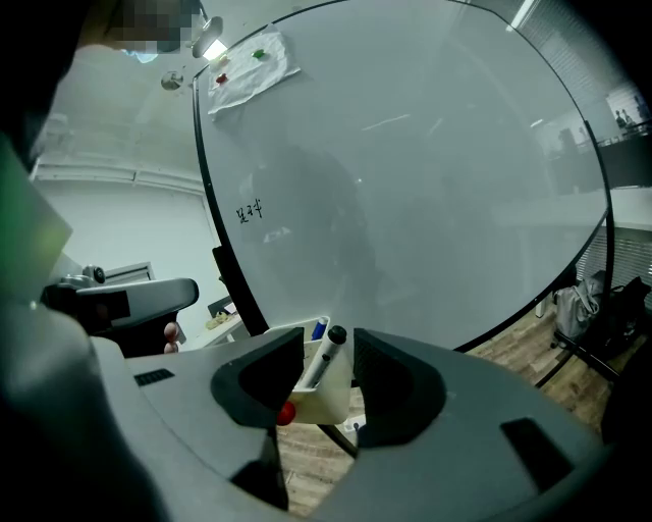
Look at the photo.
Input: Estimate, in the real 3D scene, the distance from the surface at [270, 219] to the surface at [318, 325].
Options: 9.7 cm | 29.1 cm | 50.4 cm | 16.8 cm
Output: 16.8 cm
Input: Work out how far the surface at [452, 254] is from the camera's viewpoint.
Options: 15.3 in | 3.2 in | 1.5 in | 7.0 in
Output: 7.0 in
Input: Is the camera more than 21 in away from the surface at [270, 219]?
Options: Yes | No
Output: No
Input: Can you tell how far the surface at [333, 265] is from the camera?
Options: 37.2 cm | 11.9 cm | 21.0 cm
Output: 21.0 cm
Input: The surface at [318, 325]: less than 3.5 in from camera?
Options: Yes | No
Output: No
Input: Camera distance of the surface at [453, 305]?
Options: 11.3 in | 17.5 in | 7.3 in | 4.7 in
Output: 7.3 in
